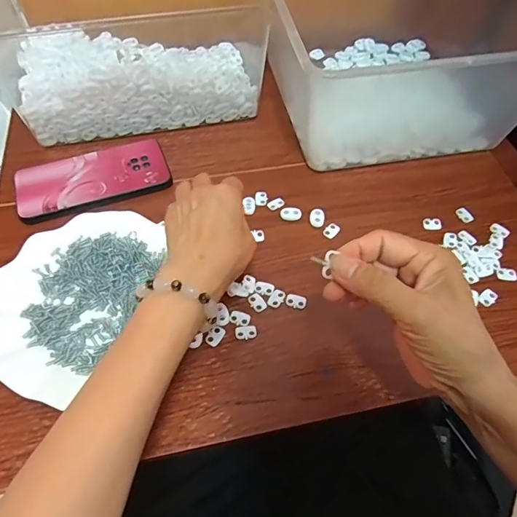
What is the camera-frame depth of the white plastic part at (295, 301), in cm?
40.1
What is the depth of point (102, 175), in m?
0.467
